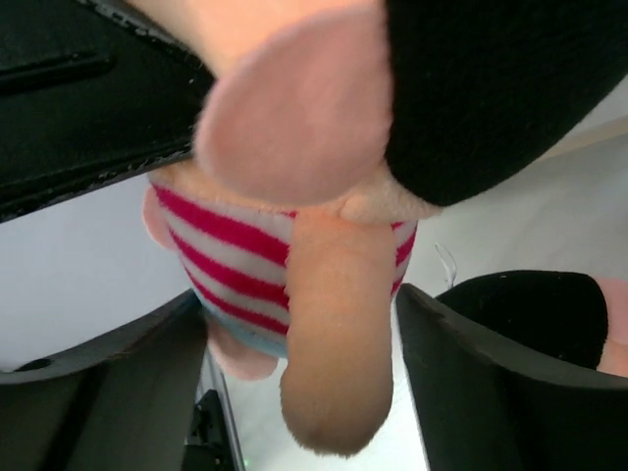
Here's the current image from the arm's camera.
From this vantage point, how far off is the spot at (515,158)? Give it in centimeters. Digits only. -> 6.5
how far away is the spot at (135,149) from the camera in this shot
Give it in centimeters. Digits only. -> 7.9
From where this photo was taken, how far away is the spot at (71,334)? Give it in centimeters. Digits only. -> 63.4
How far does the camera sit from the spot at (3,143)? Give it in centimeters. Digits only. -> 7.3
